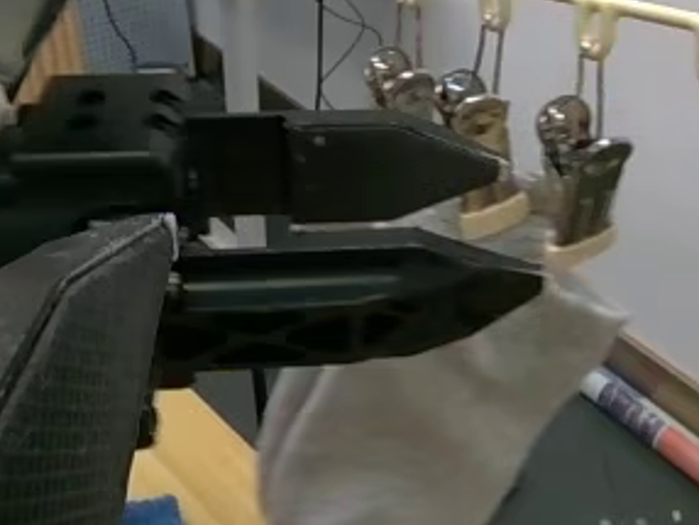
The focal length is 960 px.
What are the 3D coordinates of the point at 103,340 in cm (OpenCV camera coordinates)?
(-2.1, 0.7, 8.8)

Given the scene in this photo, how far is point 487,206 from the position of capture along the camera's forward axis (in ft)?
0.759

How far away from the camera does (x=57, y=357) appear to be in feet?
0.254

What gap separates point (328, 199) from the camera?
0.208m

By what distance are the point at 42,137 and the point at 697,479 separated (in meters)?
1.131

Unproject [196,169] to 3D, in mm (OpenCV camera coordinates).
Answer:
(-31, -19, 197)

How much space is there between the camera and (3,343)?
0.075 m

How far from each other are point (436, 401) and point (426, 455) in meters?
0.027

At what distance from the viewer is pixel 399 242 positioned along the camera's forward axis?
178mm

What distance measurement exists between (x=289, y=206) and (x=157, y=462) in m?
0.255

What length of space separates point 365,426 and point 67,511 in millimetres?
251

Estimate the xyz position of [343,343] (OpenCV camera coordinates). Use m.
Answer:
(-0.001, 0.014, 0.174)

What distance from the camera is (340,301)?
16.9cm

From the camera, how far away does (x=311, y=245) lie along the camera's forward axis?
0.179 m

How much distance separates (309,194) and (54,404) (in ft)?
0.435

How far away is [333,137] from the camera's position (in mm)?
200

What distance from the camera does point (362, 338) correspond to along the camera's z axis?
0.175m
